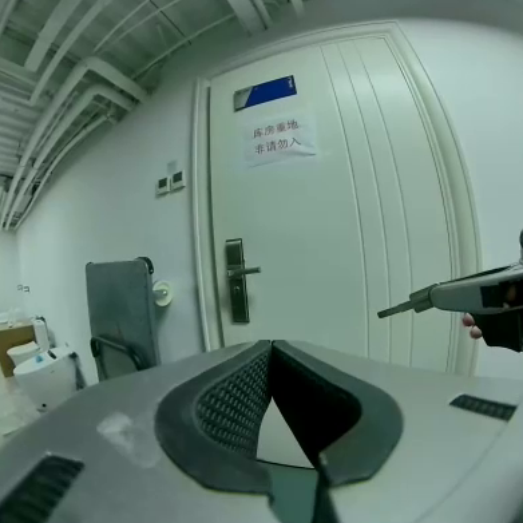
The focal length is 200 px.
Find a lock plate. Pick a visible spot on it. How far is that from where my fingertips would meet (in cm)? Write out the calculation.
Where the fingertips would meet: pixel (279, 335), depth ~ 11.0 cm
Lock plate: pixel (234, 280), depth ~ 77.4 cm
Ahead = object depth - fingertip depth = 77.4 - 11.0 = 66.4 cm
Right of the fingertips ~ -12.8 cm
Down from the fingertips ~ 9.3 cm
Total distance = sqrt(ahead**2 + right**2 + down**2) = sqrt(66.4**2 + (-12.8)**2 + 9.3**2) = 68.3 cm
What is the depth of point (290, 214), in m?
0.724
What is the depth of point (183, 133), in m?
0.962
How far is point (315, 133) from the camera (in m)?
0.705
